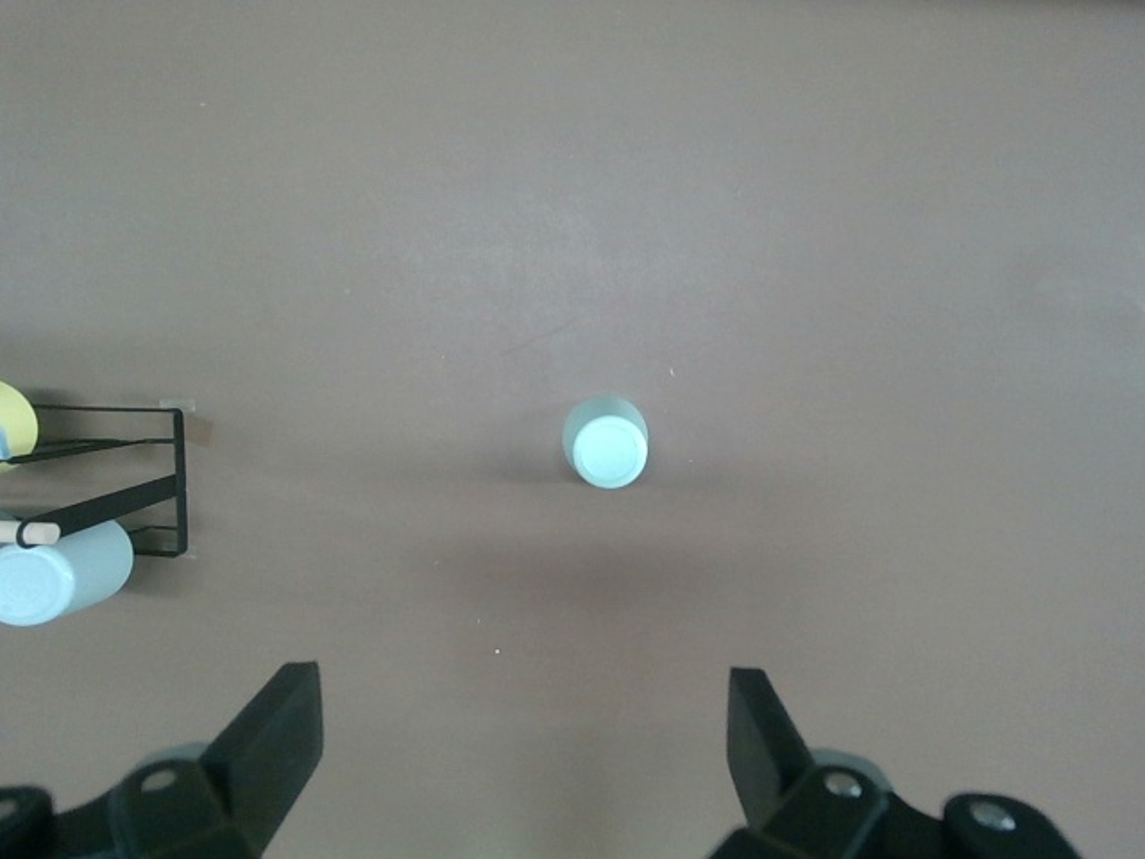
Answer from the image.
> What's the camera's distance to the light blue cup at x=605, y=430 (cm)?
Close to 51.5 cm.
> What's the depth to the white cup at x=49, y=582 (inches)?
17.9 in, roughly.
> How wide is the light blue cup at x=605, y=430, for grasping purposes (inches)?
roughly 2.6 in
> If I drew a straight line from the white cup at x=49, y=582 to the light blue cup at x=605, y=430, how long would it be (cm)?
Looks like 38.9 cm.
